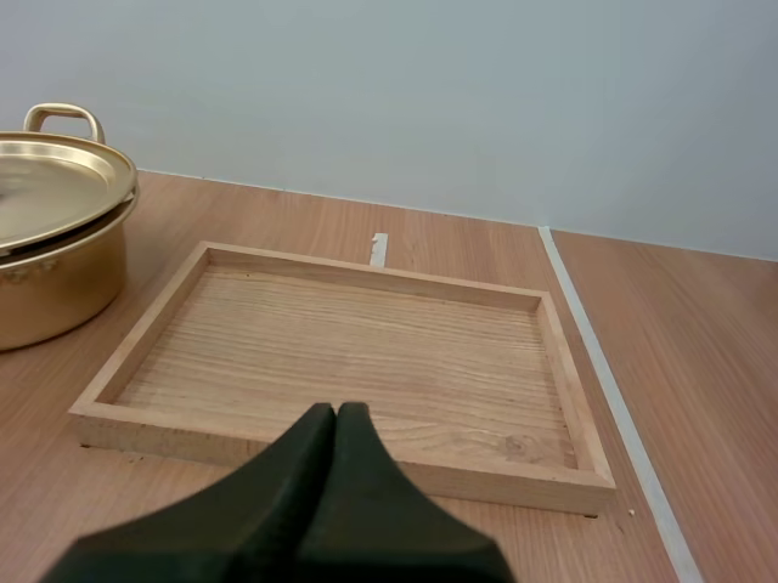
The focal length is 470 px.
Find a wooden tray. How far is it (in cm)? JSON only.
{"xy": [255, 334], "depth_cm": 29.5}
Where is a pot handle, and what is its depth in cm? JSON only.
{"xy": [66, 109], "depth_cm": 33.8}
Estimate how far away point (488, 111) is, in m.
0.421
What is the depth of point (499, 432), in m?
0.259
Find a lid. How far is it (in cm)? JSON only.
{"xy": [61, 181], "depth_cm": 28.7}
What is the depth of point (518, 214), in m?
0.479
